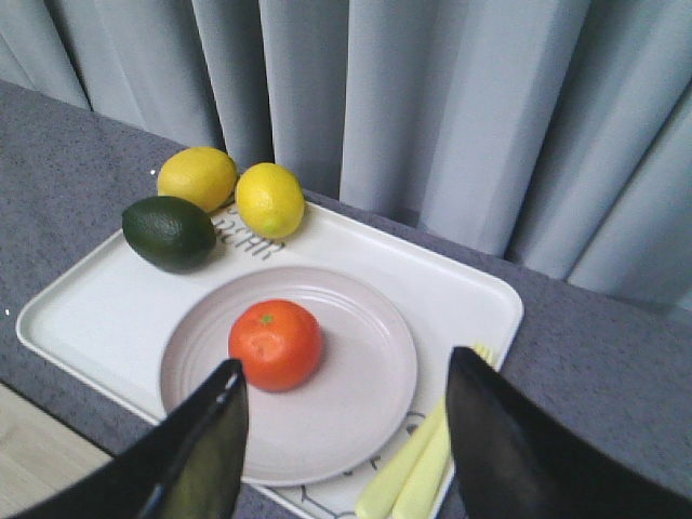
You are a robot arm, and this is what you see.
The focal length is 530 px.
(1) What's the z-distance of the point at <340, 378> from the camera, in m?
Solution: 0.427 meters
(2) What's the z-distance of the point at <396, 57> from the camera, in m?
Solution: 0.454 meters
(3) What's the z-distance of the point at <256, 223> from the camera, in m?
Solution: 0.500 meters
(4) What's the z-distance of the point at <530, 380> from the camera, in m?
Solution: 0.433 meters
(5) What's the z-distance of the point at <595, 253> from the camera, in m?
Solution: 0.484 meters
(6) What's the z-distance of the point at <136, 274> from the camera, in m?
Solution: 0.496 meters
